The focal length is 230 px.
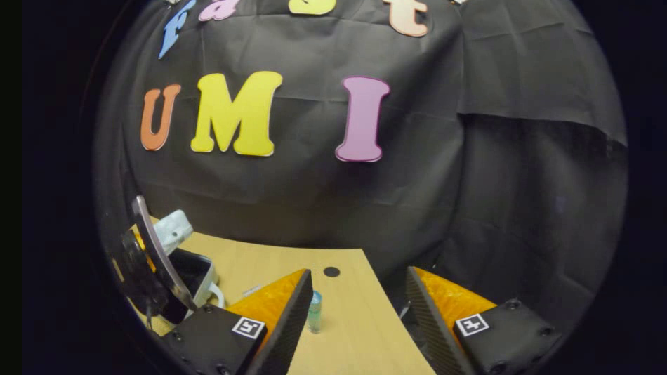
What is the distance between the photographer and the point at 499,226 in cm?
69.8

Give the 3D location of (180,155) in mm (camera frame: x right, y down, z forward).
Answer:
(-572, -133, 708)

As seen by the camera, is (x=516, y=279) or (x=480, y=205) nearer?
(x=516, y=279)

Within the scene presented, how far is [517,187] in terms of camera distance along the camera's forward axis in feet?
2.07

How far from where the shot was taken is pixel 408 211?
890 millimetres

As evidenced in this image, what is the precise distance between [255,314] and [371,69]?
2.781ft

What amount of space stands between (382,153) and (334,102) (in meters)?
0.27

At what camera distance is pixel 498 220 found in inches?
27.70

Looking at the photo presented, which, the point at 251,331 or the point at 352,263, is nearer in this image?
the point at 251,331

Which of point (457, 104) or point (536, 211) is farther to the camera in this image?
point (457, 104)

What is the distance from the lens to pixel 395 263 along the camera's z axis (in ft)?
3.10

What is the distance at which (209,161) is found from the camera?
731 mm

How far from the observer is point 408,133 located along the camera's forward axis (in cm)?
81.3

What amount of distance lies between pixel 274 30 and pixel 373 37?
1.216ft

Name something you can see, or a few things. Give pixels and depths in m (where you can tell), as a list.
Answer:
- tabletop (352, 350): 0.413 m
- bottle (314, 312)

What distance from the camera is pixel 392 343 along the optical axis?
0.44 meters

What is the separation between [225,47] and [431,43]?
0.81 metres

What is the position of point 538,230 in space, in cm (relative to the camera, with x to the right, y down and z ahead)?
(68.9, 16.8, 53.9)
